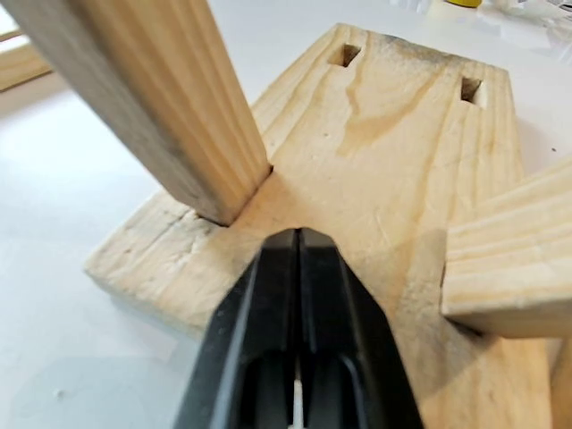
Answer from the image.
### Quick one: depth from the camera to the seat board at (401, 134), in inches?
5.6 in.

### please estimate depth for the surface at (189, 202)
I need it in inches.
3.8 in.

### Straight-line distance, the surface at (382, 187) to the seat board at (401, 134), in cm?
4.1 cm.

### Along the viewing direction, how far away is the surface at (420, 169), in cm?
12.8 cm.

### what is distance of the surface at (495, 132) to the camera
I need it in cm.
14.9 cm.

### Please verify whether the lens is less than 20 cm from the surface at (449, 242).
Yes.

